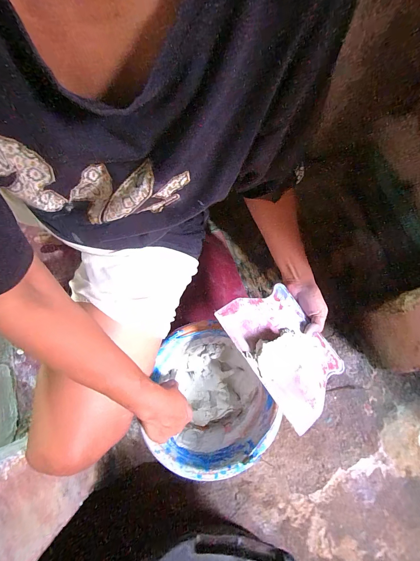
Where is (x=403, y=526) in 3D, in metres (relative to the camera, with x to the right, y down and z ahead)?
(0.432, 0.547, 0.578)

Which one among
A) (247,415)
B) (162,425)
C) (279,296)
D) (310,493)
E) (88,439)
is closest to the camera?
(88,439)

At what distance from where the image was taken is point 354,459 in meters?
0.60

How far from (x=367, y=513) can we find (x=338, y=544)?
91mm

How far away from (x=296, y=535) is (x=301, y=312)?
1.628 feet

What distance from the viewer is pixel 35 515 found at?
31.1cm

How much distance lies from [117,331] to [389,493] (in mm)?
710

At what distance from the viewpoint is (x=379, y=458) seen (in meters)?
0.60

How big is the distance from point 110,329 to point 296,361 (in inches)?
11.05

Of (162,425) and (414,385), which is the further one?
(414,385)

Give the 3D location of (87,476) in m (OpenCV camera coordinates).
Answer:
(-0.209, 0.334, 0.443)

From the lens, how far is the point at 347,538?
0.56 meters

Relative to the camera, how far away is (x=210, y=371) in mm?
583

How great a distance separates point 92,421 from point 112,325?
0.413 ft

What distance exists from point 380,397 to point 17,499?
720mm

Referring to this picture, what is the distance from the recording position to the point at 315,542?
1.811 feet

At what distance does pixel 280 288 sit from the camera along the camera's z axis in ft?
1.53

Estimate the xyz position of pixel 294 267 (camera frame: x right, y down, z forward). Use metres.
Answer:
(0.148, -0.023, 0.456)

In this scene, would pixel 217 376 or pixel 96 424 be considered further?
pixel 217 376

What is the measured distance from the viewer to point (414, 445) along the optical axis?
613 millimetres

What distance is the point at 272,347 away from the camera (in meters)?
0.39

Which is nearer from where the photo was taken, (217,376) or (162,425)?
(162,425)

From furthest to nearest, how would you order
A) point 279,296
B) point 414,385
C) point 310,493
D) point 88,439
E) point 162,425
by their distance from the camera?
point 414,385, point 310,493, point 279,296, point 162,425, point 88,439
